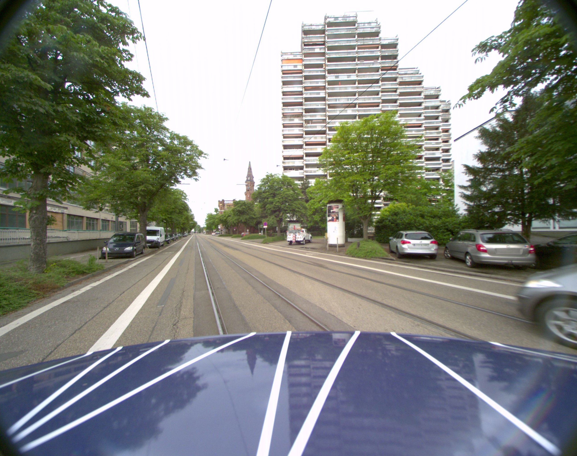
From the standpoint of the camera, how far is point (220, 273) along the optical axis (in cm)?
827

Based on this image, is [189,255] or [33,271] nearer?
[33,271]

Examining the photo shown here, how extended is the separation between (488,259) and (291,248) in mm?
14384

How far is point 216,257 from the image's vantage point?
1358cm

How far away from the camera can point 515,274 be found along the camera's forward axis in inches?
286

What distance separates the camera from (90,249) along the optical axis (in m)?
18.2

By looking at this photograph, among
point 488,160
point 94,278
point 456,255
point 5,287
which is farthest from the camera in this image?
point 488,160

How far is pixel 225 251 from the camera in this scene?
1765cm

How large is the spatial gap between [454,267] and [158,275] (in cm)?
1218

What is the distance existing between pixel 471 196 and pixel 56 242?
155ft

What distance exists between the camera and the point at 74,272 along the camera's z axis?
297 inches

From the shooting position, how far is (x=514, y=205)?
10480mm

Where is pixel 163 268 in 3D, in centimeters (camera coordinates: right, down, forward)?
(-617, 185, 987)

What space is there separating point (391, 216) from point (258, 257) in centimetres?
1422

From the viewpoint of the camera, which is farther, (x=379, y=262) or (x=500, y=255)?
(x=379, y=262)

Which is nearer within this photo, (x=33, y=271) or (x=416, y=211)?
(x=33, y=271)

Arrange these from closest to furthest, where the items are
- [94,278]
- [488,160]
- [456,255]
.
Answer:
[94,278] < [456,255] < [488,160]

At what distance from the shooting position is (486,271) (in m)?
7.74

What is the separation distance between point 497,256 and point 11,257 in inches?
859

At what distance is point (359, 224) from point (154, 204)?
2293cm

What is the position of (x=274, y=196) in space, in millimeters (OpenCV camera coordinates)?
(-2435, -5218, 31628)

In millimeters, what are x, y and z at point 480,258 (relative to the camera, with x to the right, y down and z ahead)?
(6970, 1046, 7403)

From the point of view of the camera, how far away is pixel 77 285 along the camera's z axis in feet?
22.9
